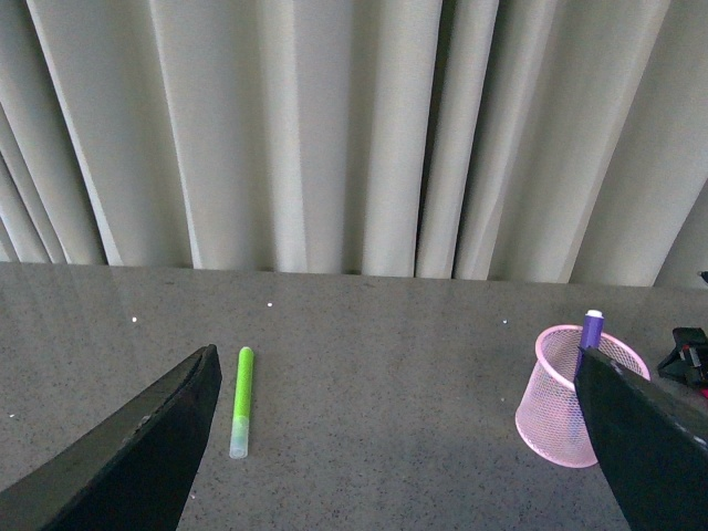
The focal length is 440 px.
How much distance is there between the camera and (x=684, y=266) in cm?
67.2

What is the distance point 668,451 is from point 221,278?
618mm

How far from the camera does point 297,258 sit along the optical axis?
653mm

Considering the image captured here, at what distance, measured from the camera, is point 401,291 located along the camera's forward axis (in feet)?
2.074

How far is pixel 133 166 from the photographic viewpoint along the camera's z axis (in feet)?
1.937

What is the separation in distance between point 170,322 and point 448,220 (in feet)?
1.280

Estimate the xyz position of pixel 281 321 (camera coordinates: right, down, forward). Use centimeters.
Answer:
(-9.2, 6.3, 56.0)

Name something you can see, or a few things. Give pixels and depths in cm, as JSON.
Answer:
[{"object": "cup", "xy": [555, 415], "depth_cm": 37.8}, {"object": "pen", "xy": [590, 332], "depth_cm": 39.5}]

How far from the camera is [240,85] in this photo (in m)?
0.546

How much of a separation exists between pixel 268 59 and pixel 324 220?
21.6 cm

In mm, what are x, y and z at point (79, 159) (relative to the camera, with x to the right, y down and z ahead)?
(-349, -143, 556)

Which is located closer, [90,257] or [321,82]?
[321,82]

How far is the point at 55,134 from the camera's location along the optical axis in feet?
1.815

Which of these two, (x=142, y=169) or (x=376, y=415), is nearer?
(x=376, y=415)

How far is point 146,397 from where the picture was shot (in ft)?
0.259

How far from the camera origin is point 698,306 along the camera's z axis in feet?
2.093

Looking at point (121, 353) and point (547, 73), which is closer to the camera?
point (121, 353)

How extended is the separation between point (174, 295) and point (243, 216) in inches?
5.83
